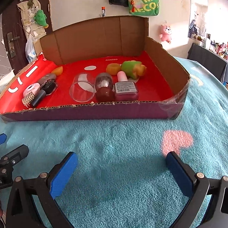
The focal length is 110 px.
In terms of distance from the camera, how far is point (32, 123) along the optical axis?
0.510ft

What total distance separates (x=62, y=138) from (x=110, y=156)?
70 mm

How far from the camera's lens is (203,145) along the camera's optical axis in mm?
102

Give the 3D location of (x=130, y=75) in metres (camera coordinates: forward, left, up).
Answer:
(0.201, -0.031, 0.076)

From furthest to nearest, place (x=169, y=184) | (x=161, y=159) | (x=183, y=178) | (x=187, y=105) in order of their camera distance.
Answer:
(x=187, y=105) → (x=161, y=159) → (x=169, y=184) → (x=183, y=178)

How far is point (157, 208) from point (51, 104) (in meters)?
0.221

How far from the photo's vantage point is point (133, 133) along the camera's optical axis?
0.420 feet

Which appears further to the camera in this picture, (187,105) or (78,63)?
(78,63)

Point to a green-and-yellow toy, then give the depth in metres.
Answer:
[132, 68], 0.184 metres

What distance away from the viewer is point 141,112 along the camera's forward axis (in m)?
0.122

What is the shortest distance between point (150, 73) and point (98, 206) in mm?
232

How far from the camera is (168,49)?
1.096m

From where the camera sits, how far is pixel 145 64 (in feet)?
0.777

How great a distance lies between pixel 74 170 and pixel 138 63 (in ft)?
0.660

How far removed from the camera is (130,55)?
0.303 m

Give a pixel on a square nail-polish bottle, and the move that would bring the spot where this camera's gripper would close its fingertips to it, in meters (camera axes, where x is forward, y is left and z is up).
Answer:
[126, 89], offset (0.025, -0.007, 0.081)

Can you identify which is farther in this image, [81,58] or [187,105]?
[81,58]

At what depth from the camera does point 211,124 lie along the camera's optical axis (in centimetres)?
12.2

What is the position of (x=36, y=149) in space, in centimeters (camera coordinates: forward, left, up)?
(12.1, 11.5, -4.9)
